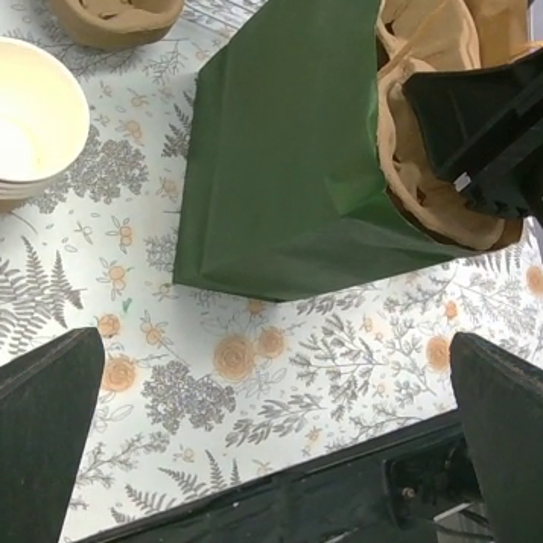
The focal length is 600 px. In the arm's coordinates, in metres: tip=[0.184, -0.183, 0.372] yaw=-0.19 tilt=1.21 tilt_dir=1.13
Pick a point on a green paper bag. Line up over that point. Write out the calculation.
Green paper bag: pixel (294, 215)
Where the gripper would land: (8, 396)
Offset right in the picture: about 0.116 m
Offset up in the picture: about 0.106 m
Picture right, in the arm's axes = (cos(yaw), sin(yaw)) = (cos(-0.19), sin(-0.19)) = (0.982, -0.189)
Picture up, in the arm's axes = (-sin(yaw), cos(yaw)) = (0.189, 0.982)
Move = offset right * picture right + offset up * picture up = 0.116 * (0.982, -0.189) + 0.106 * (0.189, 0.982) = (0.134, 0.082) m
Goal = tip + move = (0.184, -0.183) + (0.134, 0.082) = (0.318, -0.101) m
Distance to move = sqrt(0.134^2 + 0.082^2) = 0.157 m
Lined up already (within 0.02 m)? 0.157 >= 0.02, so no
